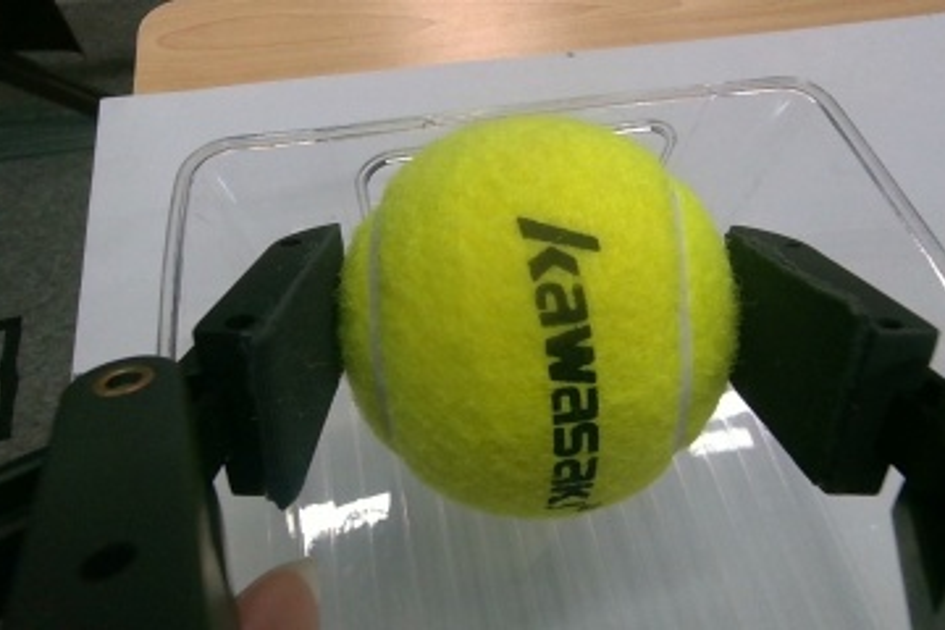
Planning a pinch grasp on the yellow-green tennis ball at 539,295: how wide is it (mm)? A rough figure will do.
~51 mm

What's the distance to the yellow-green tennis ball at 539,295 from the camera position (mm)? A rough figure will do.
~62 mm

